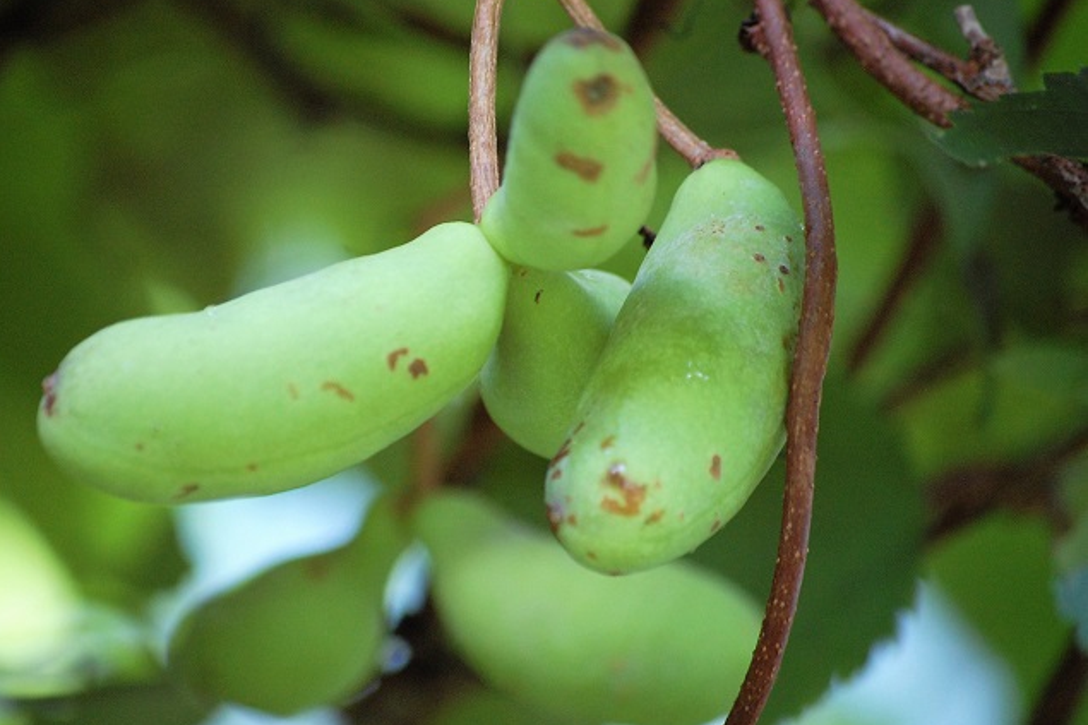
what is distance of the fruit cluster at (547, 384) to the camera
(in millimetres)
424 mm.

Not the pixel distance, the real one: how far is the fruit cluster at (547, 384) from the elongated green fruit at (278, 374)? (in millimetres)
62 mm.

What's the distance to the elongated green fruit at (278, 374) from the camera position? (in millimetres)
388 mm.

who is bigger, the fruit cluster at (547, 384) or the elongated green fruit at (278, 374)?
The fruit cluster.

